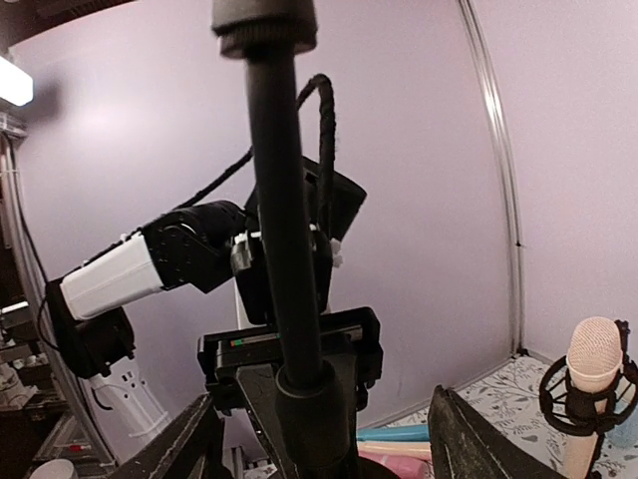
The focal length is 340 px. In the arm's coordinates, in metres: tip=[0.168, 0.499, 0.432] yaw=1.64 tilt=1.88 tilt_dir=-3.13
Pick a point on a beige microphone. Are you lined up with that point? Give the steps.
Beige microphone: at (594, 354)
Where the gripper would land if lowered vertically: (324, 411)
Gap right in the image ≈ 0.190 m
Gap up in the image ≈ 0.089 m
Image right, in the arm's axes = (cos(yaw), sin(yaw)) = (cos(1.64), sin(1.64)) = (-0.069, 0.998)
Image up, in the arm's axes = (-sin(yaw), cos(yaw)) = (-0.998, -0.069)
Move = gap right × image right + gap up × image up = 0.190 × (-0.069, 0.998) + 0.089 × (-0.998, -0.069) = (-0.102, 0.183) m
Target = tip + move = (0.168, 0.499) + (-0.102, 0.183) = (0.066, 0.682) m
Distance to move = √((-0.102)² + 0.183²) = 0.210 m
Lined up (within 0.02 m)? 0.210 ≥ 0.02, so no
